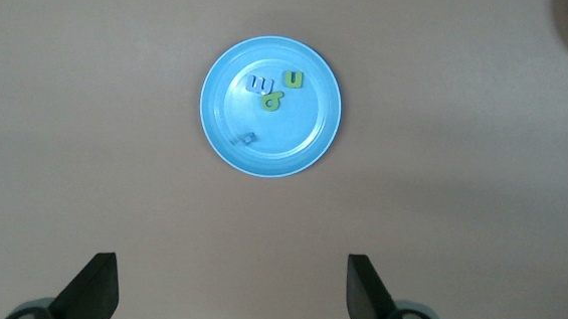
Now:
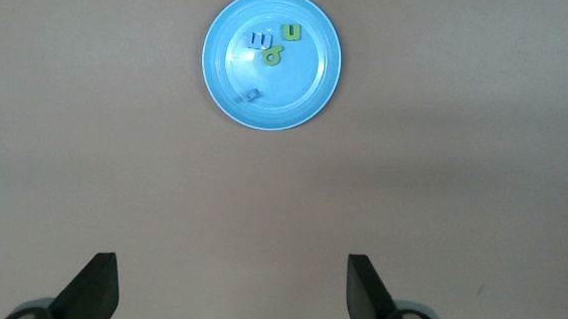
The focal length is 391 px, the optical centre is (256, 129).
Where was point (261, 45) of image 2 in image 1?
[262, 90]
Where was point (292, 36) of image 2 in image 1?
[293, 83]
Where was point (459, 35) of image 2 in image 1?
[466, 97]
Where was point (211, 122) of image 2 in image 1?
[205, 161]
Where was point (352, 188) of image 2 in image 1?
[343, 242]
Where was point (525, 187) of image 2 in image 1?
[524, 259]
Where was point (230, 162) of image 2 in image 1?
[221, 203]
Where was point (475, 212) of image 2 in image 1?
[468, 280]
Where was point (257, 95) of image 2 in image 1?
[253, 139]
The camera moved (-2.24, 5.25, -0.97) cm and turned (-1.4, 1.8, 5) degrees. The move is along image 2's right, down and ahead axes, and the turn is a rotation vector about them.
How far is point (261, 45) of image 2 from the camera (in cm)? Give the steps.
Match in image 1: (262, 90)
Lens distortion: small
Corrected for the turn = (262, 90) rotated by (1.4, -1.8, -5) degrees = (246, 80)
Disparity in y = 80 − 45 = 35 px
Pixels from centre = 80 − 129 = -49 px
Depth = (focal length × move down − pixels from centre × move ahead) ÷ disparity = (391 × 5.25 − (-49) × (-0.97)) ÷ 35 = (2052.75 − 47.53) ÷ 35 = 2005.22 ÷ 35 = 57.3 cm
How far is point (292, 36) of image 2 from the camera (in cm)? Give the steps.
Match in image 1: (293, 83)
Lens distortion: small
Corrected for the turn = (293, 83) rotated by (1.4, -1.8, -5) degrees = (276, 71)
Disparity in y = 71 − 36 = 35 px
Pixels from centre = 71 − 129 = -58 px
Depth = (focal length × move down − pixels from centre × move ahead) ÷ disparity = (391 × 5.25 − (-58) × (-0.97)) ÷ 35 = (2052.75 − 56.26) ÷ 35 = 1996.49 ÷ 35 = 57.0 cm
